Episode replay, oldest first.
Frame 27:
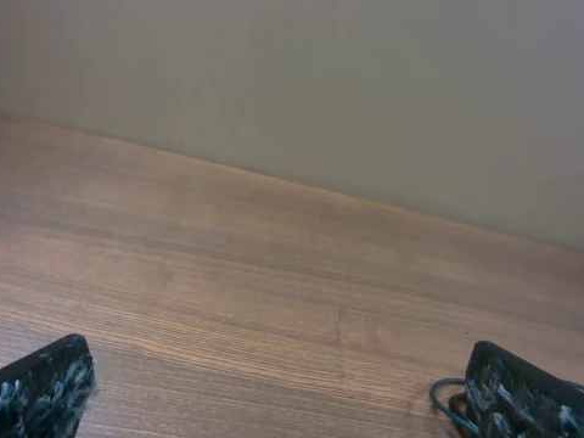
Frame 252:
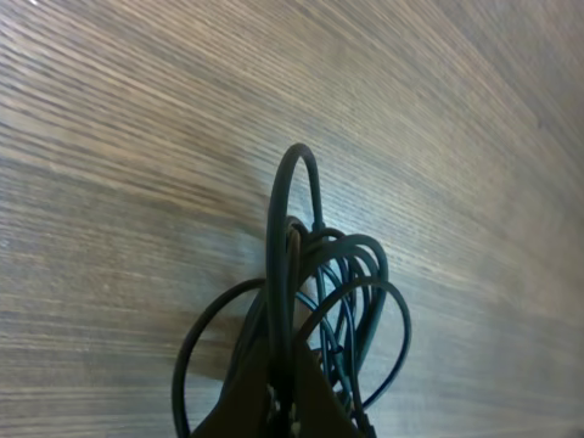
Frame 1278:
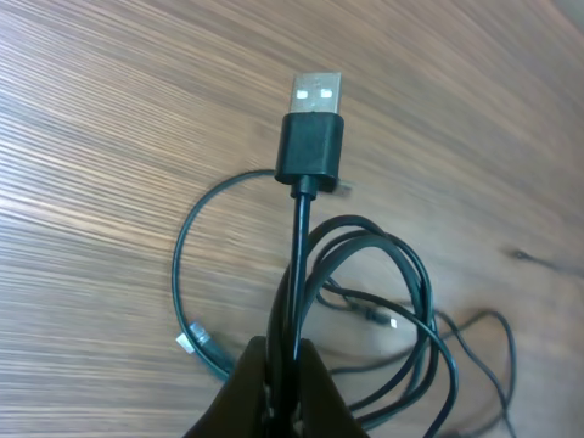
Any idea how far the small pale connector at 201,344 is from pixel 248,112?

149 mm

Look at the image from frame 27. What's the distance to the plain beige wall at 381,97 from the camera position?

576 mm

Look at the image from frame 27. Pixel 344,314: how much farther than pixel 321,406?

97 mm

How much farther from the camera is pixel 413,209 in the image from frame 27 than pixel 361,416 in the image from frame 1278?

361 mm

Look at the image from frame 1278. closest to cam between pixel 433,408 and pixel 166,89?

pixel 166,89

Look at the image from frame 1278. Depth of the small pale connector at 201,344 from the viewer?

234 mm

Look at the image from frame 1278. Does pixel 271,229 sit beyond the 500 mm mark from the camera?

no

